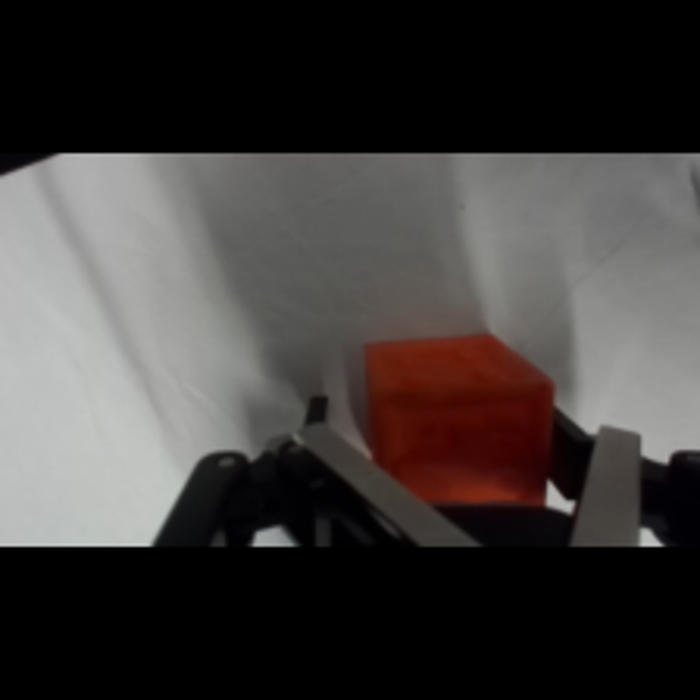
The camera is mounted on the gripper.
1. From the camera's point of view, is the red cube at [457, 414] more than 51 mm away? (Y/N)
Y
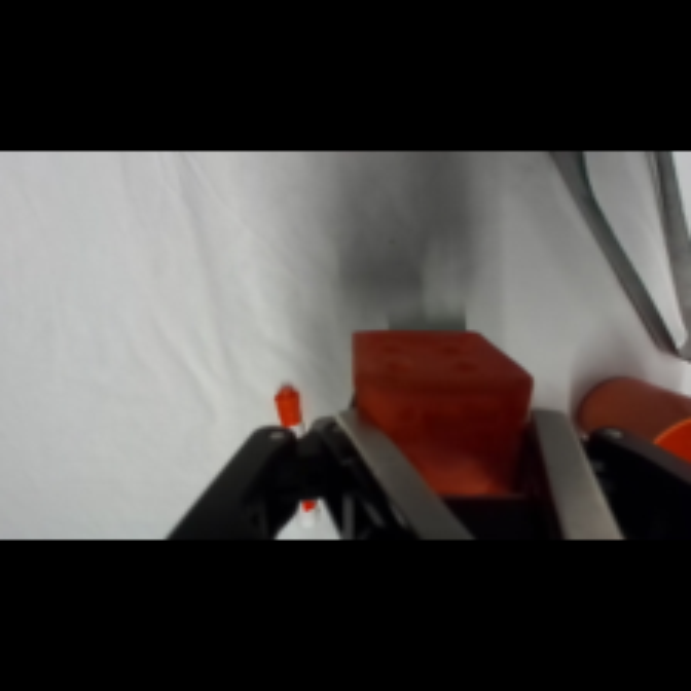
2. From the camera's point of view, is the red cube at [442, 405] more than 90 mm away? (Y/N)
Y
